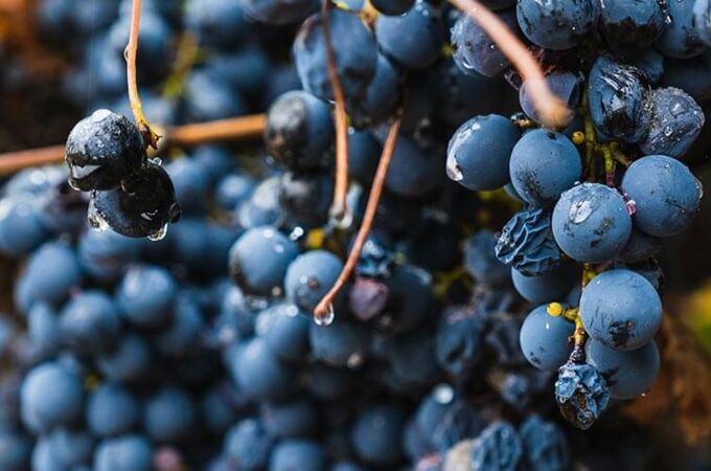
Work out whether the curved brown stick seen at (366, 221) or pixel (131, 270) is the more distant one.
Pixel (131, 270).
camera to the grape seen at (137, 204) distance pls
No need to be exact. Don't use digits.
Twenty-three centimetres.
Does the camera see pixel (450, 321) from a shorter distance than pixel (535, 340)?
No.
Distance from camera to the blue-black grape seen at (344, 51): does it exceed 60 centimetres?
No.
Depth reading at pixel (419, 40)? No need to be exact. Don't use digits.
Twenty-six centimetres.
